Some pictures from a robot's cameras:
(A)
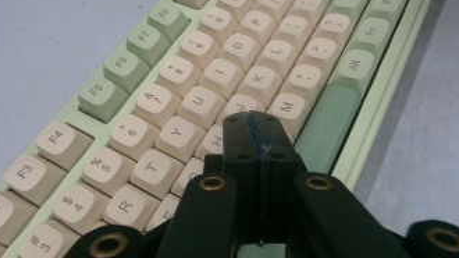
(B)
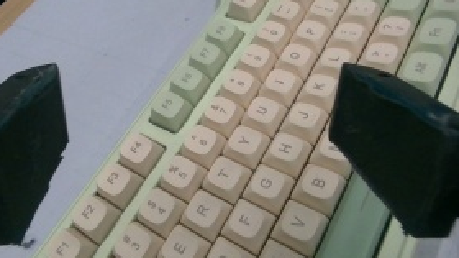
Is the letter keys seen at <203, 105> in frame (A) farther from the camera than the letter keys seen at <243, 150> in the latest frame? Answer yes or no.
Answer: No
